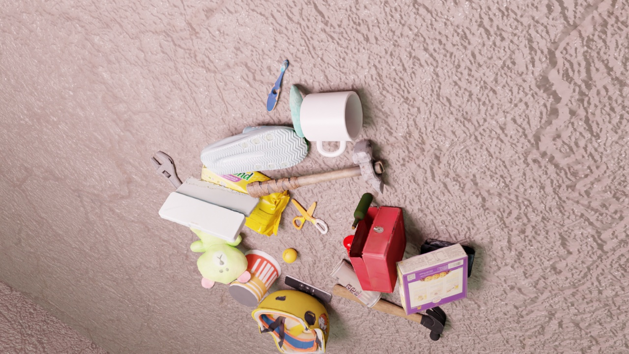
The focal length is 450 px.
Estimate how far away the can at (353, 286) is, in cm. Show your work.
Opposite edges: (336, 266), (376, 303)
Actual span across the view ≈ 14.2 cm
Span in the image = √((376 - 336)² + (303 - 266)²) = 54 px
Depth = focal length × actual span / span in the image = 450 × 14.2 / 54 = 118.3 cm
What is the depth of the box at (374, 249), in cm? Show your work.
Opposite edges: (388, 206), (365, 290)
Actual span across the view ≈ 19.1 cm
Span in the image = √((388 - 365)² + (290 - 206)²) = 87 px
Depth = focal length × actual span / span in the image = 450 × 19.1 / 87 = 98.8 cm
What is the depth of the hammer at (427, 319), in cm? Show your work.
Opposite edges: (337, 283), (442, 331)
Actual span across the view ≈ 31.2 cm
Span in the image = √((442 - 337)² + (331 - 283)²) = 115 px
Depth = focal length × actual span / span in the image = 450 × 31.2 / 115 = 122.1 cm
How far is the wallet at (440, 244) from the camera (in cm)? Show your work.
Opposite edges: (421, 244), (472, 270)
Actual span across the view ≈ 12.7 cm
Span in the image = √((472 - 421)² + (270 - 244)²) = 57 px
Depth = focal length × actual span / span in the image = 450 × 12.7 / 57 = 100.3 cm
